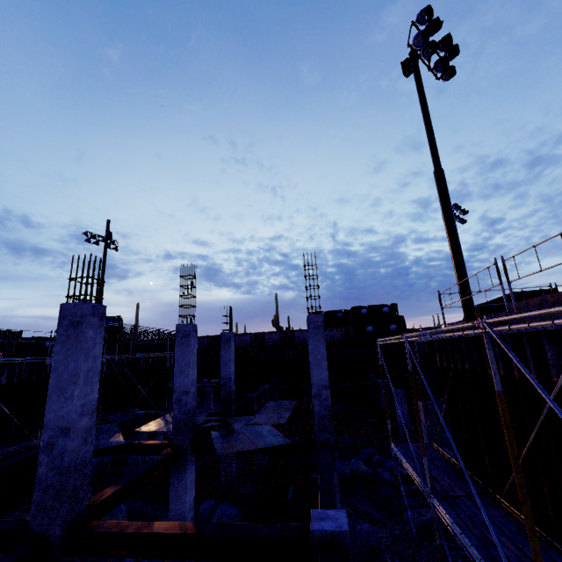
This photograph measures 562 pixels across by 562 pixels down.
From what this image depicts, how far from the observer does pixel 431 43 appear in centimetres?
1070

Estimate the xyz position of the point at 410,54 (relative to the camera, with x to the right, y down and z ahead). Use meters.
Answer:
(5.41, -9.44, 11.73)

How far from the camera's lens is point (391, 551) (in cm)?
816

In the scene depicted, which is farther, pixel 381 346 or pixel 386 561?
pixel 381 346

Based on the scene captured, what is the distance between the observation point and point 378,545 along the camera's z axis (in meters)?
9.01

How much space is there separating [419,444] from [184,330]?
992cm

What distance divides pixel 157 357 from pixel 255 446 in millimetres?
21832

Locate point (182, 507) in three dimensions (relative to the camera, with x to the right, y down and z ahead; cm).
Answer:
(-326, 749, 927)

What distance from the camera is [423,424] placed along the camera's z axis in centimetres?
1348

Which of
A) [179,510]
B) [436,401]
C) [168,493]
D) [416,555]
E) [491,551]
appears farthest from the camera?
[436,401]

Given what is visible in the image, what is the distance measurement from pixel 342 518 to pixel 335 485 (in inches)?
192

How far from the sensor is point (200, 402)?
1288 inches

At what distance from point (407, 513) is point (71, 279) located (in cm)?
1381

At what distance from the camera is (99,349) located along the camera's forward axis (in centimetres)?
619

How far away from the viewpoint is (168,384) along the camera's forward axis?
726 inches

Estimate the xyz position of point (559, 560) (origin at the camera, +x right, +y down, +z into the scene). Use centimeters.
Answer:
(472, 474, 476)

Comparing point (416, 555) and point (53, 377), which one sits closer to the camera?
point (53, 377)

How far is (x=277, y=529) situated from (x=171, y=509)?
6715mm

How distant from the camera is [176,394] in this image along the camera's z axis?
10172mm

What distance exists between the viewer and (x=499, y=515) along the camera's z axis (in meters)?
6.09

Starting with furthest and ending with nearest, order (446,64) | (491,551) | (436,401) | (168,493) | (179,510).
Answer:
(436,401) → (168,493) → (446,64) → (179,510) → (491,551)

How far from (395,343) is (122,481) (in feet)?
102

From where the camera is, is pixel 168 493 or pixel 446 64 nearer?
pixel 446 64
